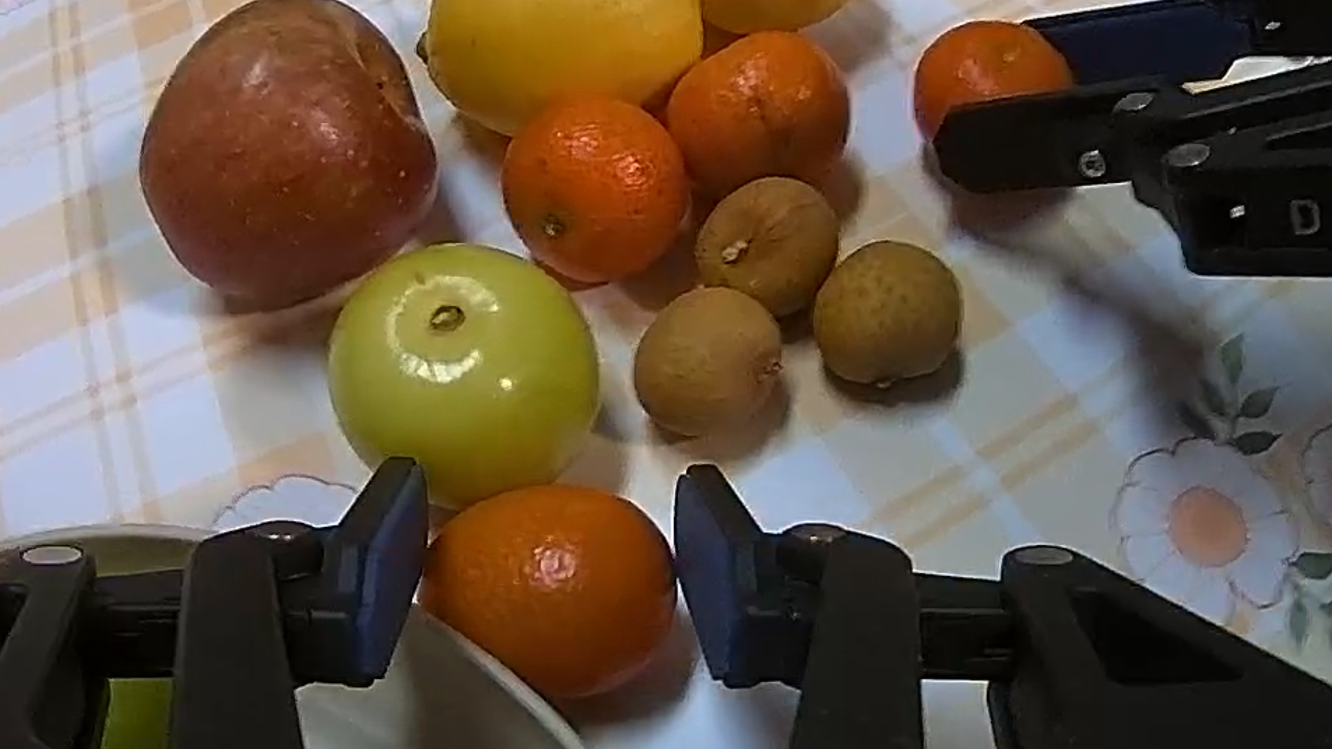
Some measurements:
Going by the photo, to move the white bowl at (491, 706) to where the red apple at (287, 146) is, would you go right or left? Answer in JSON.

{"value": "left"}

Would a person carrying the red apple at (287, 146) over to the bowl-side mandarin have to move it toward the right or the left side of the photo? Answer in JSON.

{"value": "right"}

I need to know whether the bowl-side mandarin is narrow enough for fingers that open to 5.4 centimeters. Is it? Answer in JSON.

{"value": true}

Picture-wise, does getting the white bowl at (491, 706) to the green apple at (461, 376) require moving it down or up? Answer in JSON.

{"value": "up"}

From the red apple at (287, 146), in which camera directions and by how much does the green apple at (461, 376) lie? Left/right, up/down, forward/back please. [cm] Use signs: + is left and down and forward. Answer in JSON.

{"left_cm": -3.6, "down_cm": 4.0, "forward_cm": -2.7}

